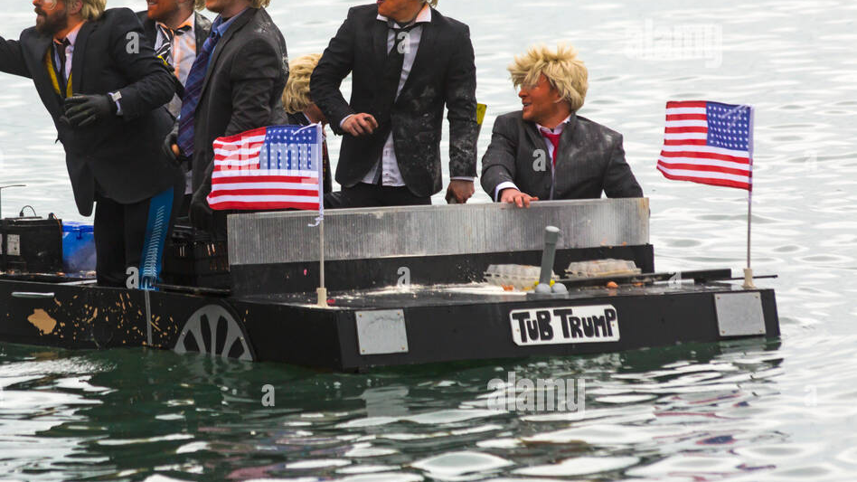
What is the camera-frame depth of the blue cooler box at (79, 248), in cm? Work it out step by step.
Edges: (79, 221), (79, 275)
Physical span across the line of sight: about 33.2 cm
Span in pixels = 275 - 221 = 54 px
Focal length: about 1910 px
Depth = focal length * physical span / span in pixels = 1910 * 33.2 / 54 = 1174.3 cm
